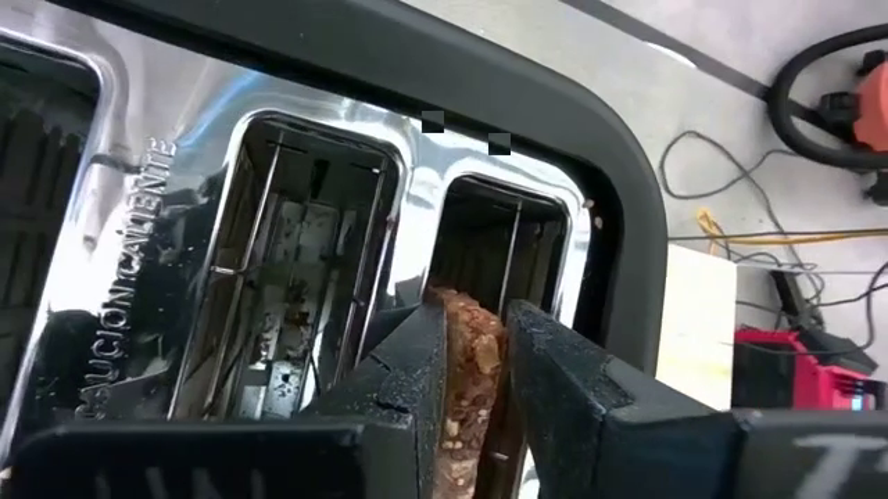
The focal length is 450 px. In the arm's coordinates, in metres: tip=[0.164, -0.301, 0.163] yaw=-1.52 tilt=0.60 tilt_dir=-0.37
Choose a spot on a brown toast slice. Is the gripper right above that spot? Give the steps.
Brown toast slice: at (466, 347)
Going straight down, the gripper lands at: (482, 325)
Offset right in the picture ≈ -0.004 m
Offset up in the picture ≈ -0.006 m
Picture right, in the arm's axes = (cos(yaw), sin(yaw)) = (cos(-1.52), sin(-1.52)) = (0.051, -0.999)
Picture up, in the arm's axes = (-sin(yaw), cos(yaw)) = (0.999, 0.051)
Move = offset right × picture right + offset up × picture up = -0.004 × (0.051, -0.999) + (-0.006) × (0.999, 0.051) = (-0.006, 0.004) m
Goal = tip + move = (0.164, -0.301) + (-0.006, 0.004) = (0.158, -0.297) m
Length of the move = √((-0.006)² + 0.004²) = 0.007 m
Lined up (within 0.02 m)? 0.007 < 0.02, so yes
